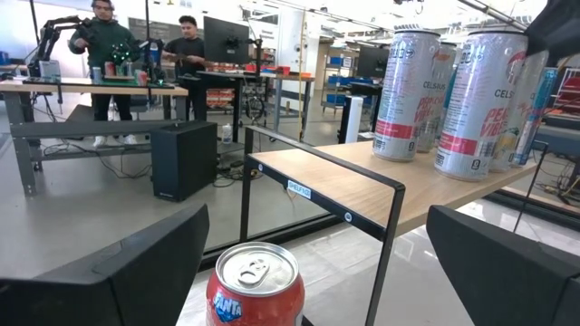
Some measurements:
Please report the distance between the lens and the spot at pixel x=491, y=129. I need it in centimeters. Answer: About 32 cm from the camera.
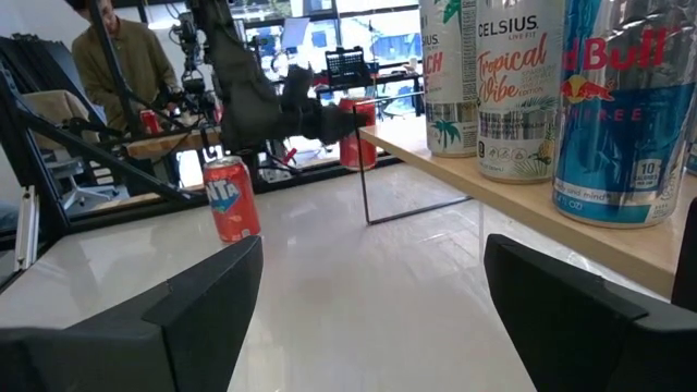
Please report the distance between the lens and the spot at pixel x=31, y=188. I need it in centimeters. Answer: About 70 cm from the camera.
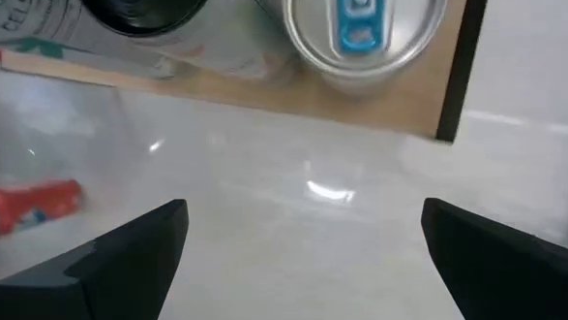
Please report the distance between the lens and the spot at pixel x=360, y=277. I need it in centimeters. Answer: About 40 cm from the camera.
